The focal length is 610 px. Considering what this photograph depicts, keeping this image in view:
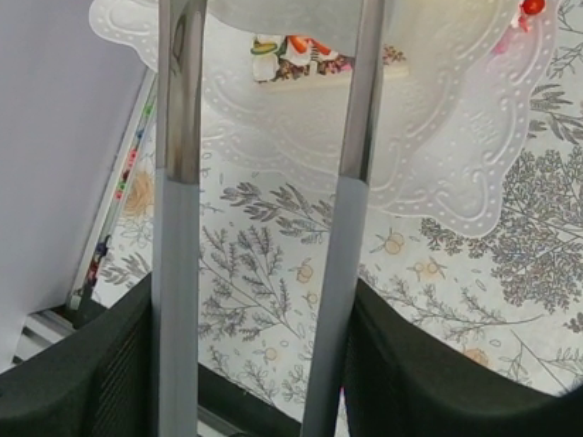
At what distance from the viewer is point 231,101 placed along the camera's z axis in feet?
0.981

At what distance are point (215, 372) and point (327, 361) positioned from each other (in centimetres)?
37.2

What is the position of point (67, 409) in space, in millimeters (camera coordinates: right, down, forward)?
(-25, 21, 66)

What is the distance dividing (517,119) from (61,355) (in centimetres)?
36.4

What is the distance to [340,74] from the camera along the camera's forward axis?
274mm

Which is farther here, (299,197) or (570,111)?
(299,197)

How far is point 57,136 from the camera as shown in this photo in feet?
1.538

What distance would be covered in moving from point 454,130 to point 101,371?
1.156 ft

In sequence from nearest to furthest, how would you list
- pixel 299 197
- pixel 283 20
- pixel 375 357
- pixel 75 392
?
pixel 75 392, pixel 375 357, pixel 283 20, pixel 299 197

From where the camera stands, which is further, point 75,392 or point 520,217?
point 520,217

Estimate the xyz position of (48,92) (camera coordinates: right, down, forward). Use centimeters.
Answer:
(-18.0, -9.3, 44.1)

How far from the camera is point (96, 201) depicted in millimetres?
517

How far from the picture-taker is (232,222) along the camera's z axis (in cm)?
46.8

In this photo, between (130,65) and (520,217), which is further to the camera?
(130,65)

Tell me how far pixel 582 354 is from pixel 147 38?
12.79 inches

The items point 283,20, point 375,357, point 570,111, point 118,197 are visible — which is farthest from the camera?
point 118,197

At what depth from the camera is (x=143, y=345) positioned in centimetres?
10.6

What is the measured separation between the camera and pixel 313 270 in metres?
0.448

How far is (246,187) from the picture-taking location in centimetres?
46.2

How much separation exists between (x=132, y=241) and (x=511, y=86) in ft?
1.014

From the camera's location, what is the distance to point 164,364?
0.386ft

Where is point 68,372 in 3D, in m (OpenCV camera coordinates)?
(-0.031, 0.021, 0.083)

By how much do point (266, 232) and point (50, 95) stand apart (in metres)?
0.192
